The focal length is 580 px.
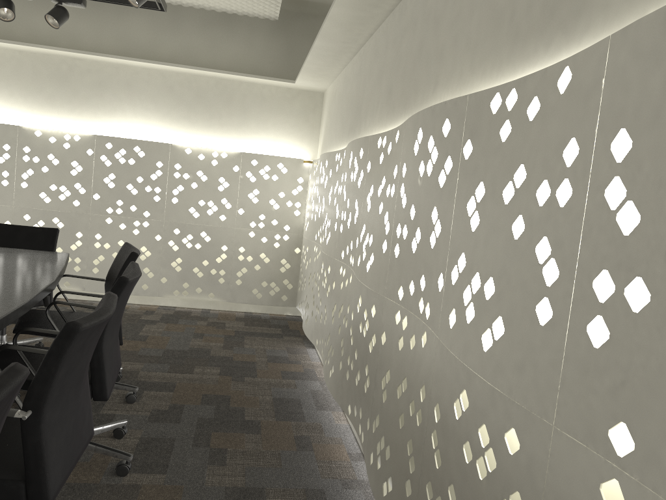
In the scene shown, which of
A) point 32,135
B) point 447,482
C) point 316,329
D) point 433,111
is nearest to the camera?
point 447,482

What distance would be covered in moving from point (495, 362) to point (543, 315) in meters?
0.14

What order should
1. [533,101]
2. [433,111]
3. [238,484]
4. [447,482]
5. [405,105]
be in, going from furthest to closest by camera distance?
[405,105]
[238,484]
[433,111]
[447,482]
[533,101]

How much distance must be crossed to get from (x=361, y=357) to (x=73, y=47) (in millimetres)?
3894

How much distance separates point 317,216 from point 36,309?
2055 mm

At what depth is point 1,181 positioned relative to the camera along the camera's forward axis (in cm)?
467

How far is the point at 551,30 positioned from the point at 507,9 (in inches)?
10.9

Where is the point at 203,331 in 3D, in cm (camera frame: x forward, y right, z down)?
(437, -98, 61)

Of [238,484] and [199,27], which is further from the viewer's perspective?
[199,27]

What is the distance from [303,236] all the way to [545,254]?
379 cm

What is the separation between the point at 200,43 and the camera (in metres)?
4.92

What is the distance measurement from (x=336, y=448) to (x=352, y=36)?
2.21 meters

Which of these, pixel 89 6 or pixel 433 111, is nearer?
pixel 433 111

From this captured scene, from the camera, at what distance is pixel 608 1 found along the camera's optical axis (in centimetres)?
106

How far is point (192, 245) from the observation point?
5.08 metres

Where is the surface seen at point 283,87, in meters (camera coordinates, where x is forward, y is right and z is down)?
(5.06, -0.44, -1.42)

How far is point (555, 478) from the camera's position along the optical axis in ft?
3.17

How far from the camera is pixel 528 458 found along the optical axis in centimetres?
104

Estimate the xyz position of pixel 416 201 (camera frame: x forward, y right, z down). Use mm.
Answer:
(1866, 270, -157)

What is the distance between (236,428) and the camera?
8.77ft

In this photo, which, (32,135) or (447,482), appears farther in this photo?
(32,135)

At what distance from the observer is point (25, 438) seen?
133 cm

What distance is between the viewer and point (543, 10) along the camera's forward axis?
4.26ft
